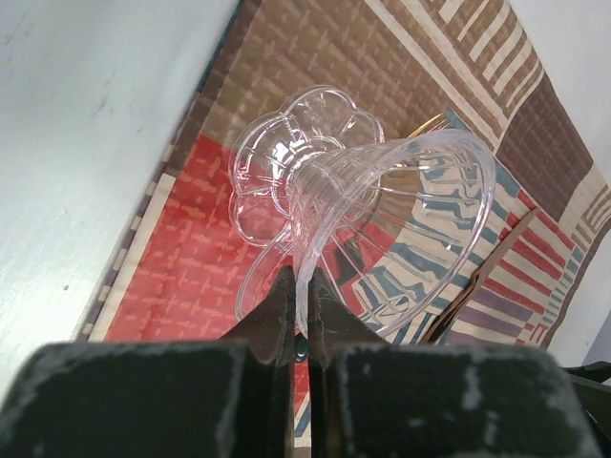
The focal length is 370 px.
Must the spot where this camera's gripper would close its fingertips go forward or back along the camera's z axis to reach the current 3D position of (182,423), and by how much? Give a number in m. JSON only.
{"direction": "back", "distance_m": 0.116}

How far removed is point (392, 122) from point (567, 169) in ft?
0.921

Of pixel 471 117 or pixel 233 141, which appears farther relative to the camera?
pixel 471 117

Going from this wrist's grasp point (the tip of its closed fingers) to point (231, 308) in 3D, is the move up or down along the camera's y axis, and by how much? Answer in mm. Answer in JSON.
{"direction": "down", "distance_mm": 28}

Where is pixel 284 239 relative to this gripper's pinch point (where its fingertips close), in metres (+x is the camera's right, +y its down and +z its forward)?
(-0.012, -0.012, 0.074)

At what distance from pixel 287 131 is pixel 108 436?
0.615 feet

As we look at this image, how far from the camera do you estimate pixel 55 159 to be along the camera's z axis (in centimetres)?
15.0

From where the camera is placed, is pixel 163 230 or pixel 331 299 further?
pixel 163 230

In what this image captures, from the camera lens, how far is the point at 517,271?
41.4 cm

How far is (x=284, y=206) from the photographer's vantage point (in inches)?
8.46

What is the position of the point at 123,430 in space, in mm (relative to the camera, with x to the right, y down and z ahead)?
(-15, 16, 30)

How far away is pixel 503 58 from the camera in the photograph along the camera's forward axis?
28.6 centimetres

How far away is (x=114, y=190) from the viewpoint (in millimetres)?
165

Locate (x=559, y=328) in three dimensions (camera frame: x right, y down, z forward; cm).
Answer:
(37.8, 14.9, 55.2)

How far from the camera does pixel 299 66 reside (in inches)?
7.72

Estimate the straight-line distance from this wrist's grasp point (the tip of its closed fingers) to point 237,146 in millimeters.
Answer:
81

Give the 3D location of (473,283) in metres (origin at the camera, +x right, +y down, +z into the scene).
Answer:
(0.161, 0.053, 0.361)

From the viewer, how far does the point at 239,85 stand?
181mm

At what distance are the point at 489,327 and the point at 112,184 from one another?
40.6 centimetres

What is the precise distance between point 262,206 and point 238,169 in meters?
0.026

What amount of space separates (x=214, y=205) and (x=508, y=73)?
26.0 centimetres

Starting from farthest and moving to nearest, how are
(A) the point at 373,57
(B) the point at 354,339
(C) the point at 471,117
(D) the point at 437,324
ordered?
(D) the point at 437,324 > (C) the point at 471,117 > (A) the point at 373,57 > (B) the point at 354,339

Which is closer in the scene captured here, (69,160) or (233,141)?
(69,160)

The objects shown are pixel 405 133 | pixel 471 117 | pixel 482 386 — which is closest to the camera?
pixel 482 386

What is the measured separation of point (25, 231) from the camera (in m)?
0.151

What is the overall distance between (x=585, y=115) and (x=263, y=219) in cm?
38.6

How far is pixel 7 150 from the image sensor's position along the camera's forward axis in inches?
5.54
